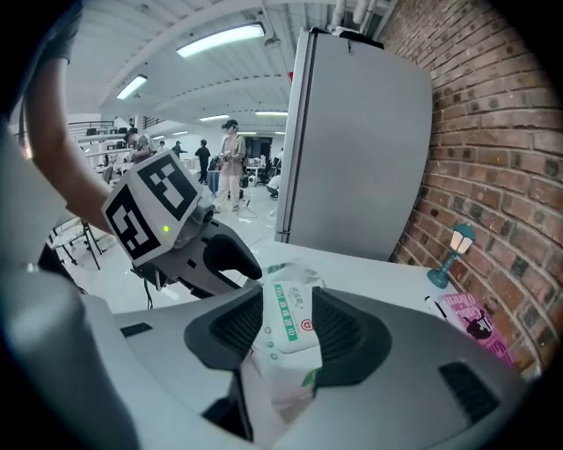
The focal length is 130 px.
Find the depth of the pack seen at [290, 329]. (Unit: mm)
about 128 mm

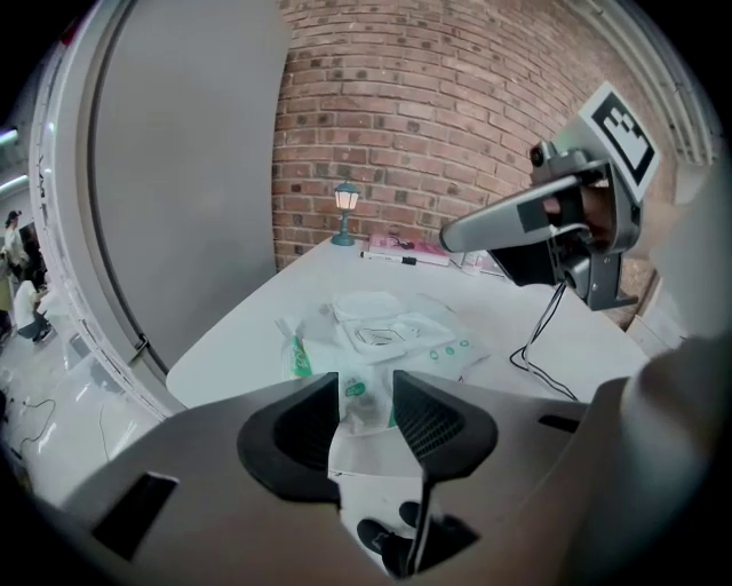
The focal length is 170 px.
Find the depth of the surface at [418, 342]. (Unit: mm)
about 140 mm

